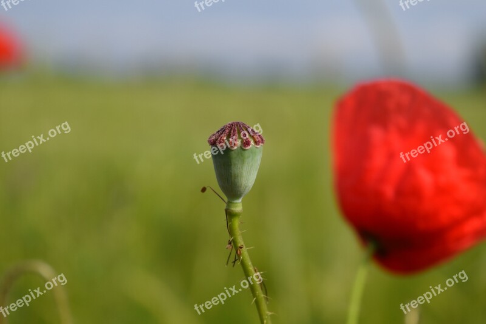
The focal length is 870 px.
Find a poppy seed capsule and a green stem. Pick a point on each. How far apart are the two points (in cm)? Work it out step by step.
Poppy seed capsule: at (236, 158), depth ~ 18.6 cm
Green stem: at (245, 260), depth ~ 17.8 cm
Offset across the image ~ 2.1 cm
Depth offset = 18.6 - 17.8 = 0.8 cm
Straight-line distance = sqrt(offset across the image**2 + depth offset**2) = sqrt(2.1**2 + 0.8**2) = 2.2 cm
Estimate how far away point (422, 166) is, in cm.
27.5
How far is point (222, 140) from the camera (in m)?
0.18
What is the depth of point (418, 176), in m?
0.27
